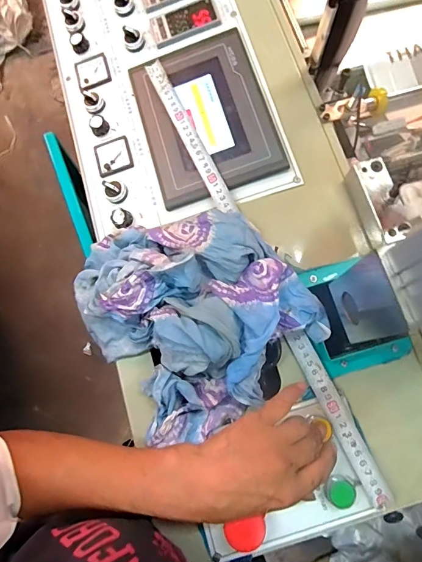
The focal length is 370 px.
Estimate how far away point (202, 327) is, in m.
0.353
